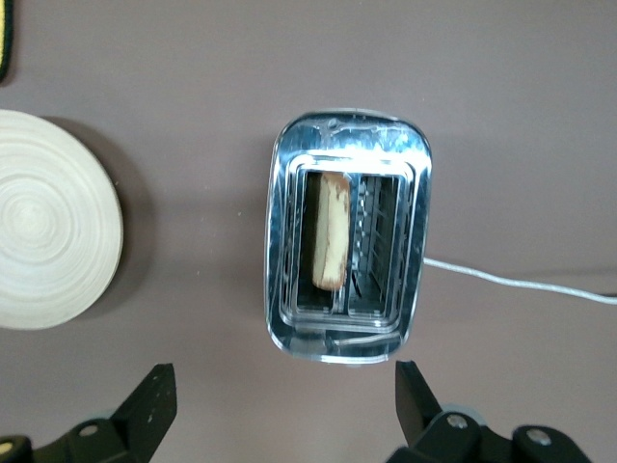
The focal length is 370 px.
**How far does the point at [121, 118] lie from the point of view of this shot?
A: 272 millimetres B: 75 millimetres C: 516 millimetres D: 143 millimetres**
C

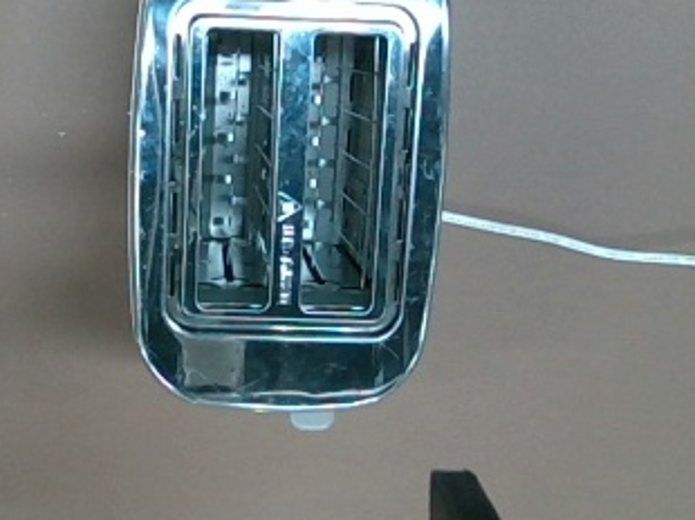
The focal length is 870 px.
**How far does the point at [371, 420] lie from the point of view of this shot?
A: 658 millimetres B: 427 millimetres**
A

